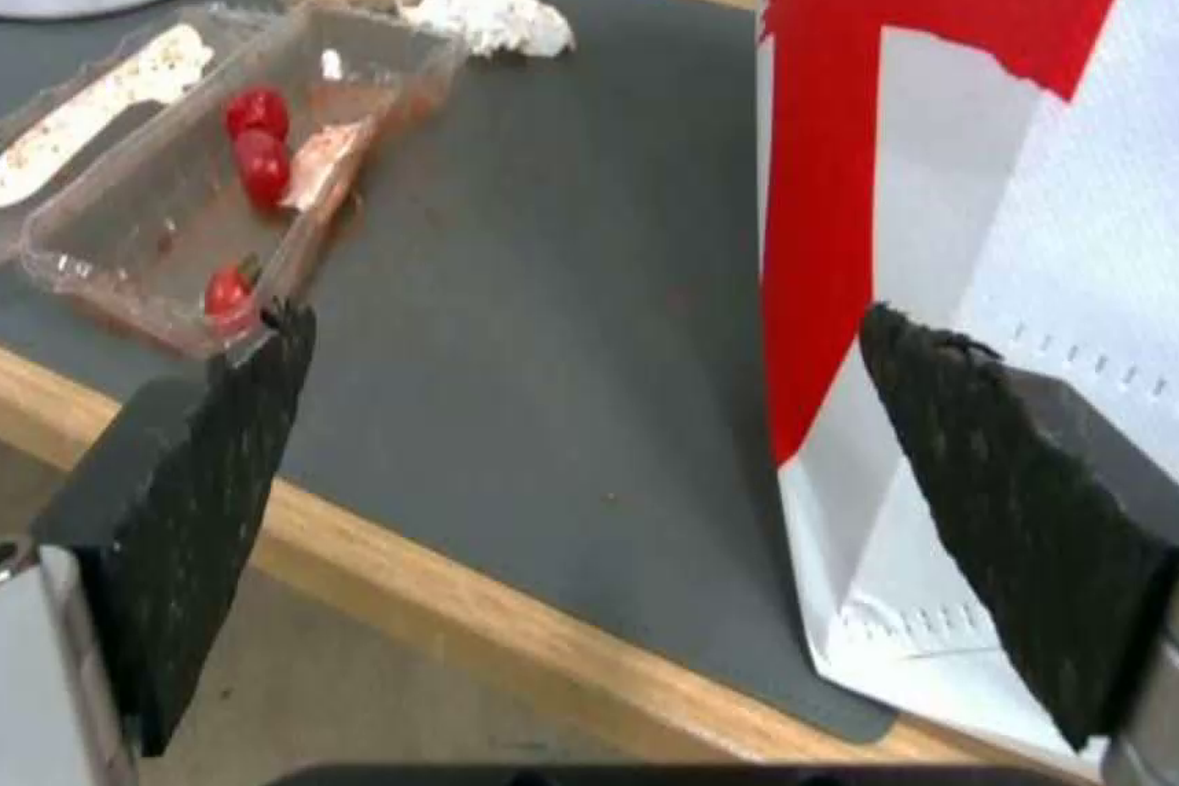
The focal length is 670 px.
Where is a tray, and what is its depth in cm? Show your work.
Location: (133, 241)
Edge pixels: (94, 309), (435, 34)
Apparent span = sqrt((435 - 94)^2 + (309 - 34)^2) = 438 px
Real span: about 20.1 cm
Distance = focal length * real span / apparent span = 670 * 20.1 / 438 = 30.7 cm
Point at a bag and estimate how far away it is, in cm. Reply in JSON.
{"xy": [976, 28], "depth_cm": 13.3}
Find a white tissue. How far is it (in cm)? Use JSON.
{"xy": [481, 7], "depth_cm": 39.8}
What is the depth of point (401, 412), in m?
0.241
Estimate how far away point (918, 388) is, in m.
0.109
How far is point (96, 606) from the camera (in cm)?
7.0
